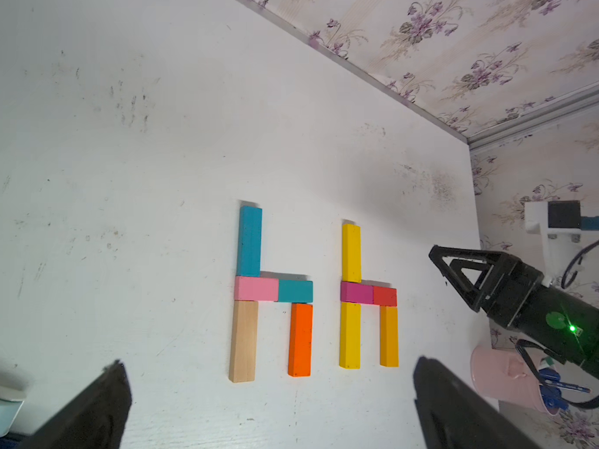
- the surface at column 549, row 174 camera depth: 77 centimeters
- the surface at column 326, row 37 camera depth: 58 centimeters
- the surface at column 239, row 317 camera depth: 37 centimeters
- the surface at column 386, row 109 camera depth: 66 centimeters
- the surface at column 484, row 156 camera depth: 89 centimeters
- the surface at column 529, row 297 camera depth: 33 centimeters
